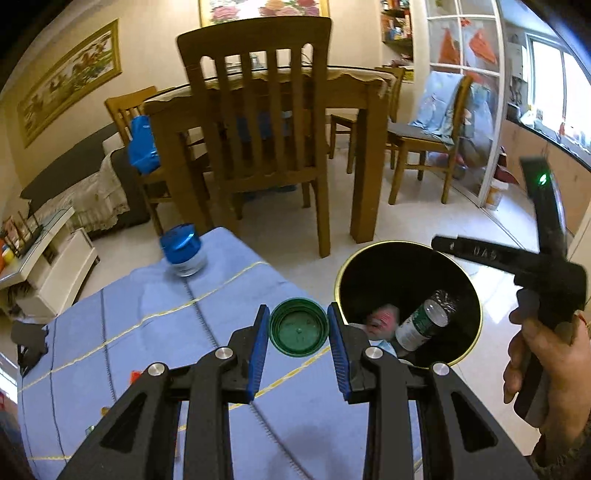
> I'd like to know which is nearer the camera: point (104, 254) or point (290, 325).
point (290, 325)
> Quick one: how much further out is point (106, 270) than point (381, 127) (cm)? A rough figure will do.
36
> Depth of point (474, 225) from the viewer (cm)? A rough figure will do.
111
